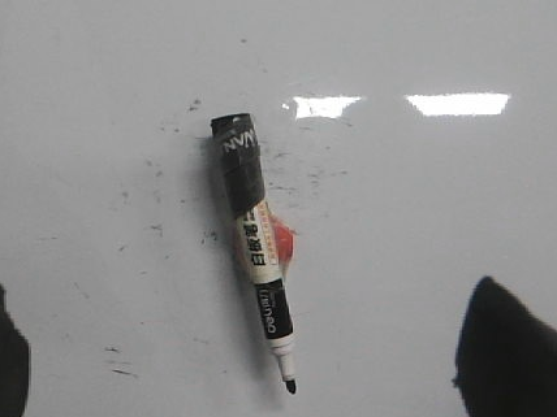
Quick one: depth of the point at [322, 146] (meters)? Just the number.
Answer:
0.333
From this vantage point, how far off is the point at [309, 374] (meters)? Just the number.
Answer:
0.349
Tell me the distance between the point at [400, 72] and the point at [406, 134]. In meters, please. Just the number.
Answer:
0.032
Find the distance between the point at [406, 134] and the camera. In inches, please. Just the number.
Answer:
13.2
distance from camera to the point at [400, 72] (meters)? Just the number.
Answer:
0.329
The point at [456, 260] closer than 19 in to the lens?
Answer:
yes
